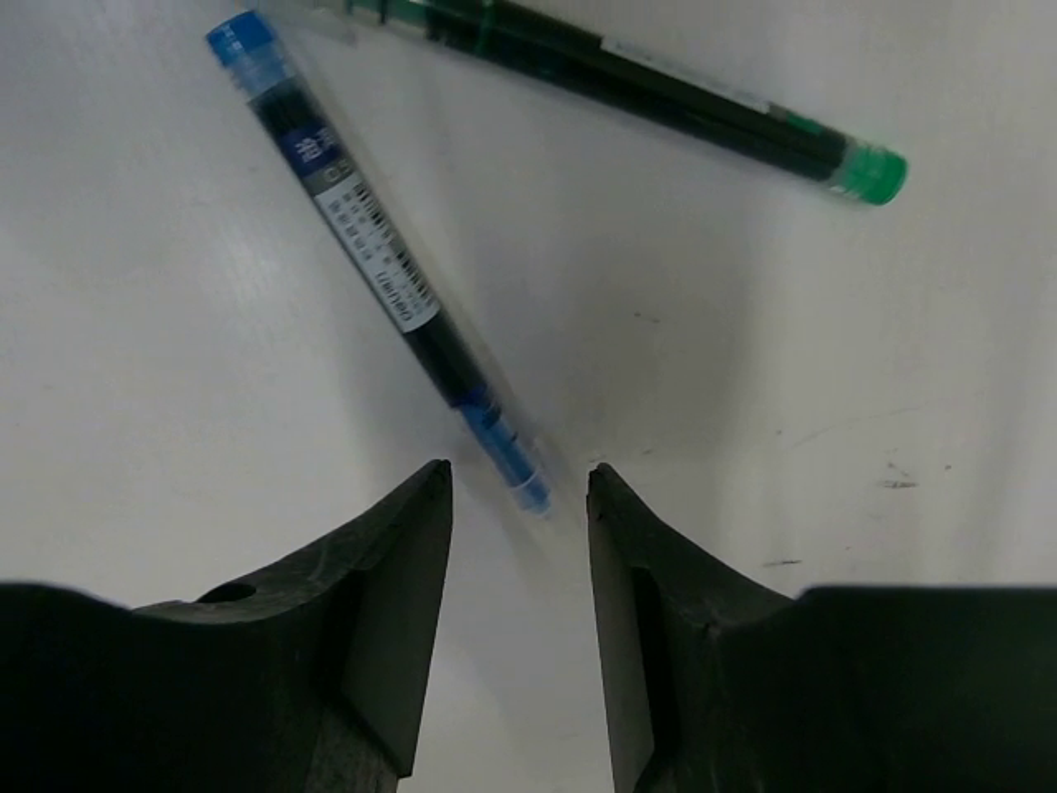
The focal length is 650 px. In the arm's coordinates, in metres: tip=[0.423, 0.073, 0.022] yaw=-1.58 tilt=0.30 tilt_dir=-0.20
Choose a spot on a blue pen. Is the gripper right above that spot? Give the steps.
Blue pen: at (248, 48)
Spot straight below the gripper: (517, 473)
Gap right in the image ≈ -0.042 m
Gap up in the image ≈ 0.088 m
Image right, in the arm's axes = (cos(yaw), sin(yaw)) = (cos(-1.58), sin(-1.58)) = (-0.009, -1.000)
Image up, in the arm's axes = (-sin(yaw), cos(yaw)) = (1.000, -0.009)
Move = gap right × image right + gap up × image up = -0.042 × (-0.009, -1.000) + 0.088 × (1.000, -0.009) = (0.088, 0.041) m
New position = tip + move = (0.423, 0.073) + (0.088, 0.041) = (0.511, 0.114) m
Distance to move = √(0.088² + 0.041²) = 0.097 m
Lined up (within 0.02 m)? 0.097 ≥ 0.02, so no
